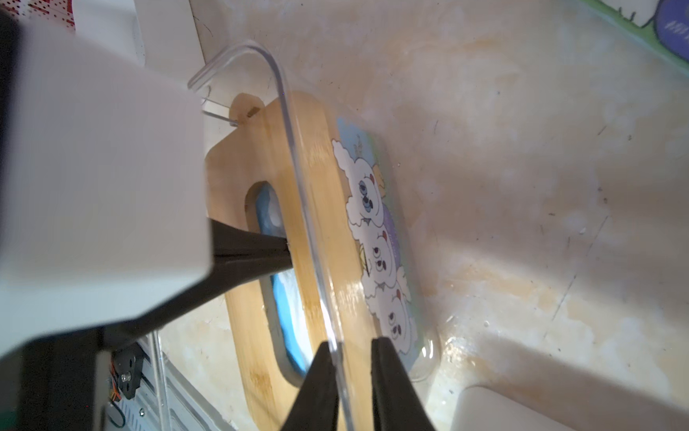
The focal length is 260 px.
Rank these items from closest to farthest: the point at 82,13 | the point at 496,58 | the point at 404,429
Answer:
the point at 404,429, the point at 496,58, the point at 82,13

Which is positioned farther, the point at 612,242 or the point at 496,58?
the point at 496,58

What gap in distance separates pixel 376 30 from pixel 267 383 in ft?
0.746

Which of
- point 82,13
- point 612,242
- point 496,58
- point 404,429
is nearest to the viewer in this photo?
point 404,429

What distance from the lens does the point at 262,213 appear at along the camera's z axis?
0.155m

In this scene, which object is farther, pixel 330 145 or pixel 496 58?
pixel 496 58

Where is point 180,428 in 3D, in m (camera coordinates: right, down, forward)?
(-0.193, 0.233, 0.324)

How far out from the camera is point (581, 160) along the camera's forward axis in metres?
0.132

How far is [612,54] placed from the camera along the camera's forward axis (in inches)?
4.88

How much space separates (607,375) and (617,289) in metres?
0.041

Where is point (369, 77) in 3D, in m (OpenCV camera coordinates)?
(0.019, -0.093, 0.190)

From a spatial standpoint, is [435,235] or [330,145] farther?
[435,235]

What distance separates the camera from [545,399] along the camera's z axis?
14.4 cm

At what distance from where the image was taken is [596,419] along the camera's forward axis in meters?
0.133

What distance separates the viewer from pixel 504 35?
0.146 m

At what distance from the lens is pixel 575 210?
0.440 feet

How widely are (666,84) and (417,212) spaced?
128 millimetres

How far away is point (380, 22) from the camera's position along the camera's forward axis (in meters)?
0.184

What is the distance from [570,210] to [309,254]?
0.138 metres

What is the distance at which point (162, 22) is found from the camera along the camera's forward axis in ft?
0.852

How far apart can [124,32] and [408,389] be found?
19.52 inches

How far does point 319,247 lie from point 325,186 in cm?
2.7

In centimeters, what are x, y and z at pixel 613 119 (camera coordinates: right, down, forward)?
(13.3, -4.4, 12.5)
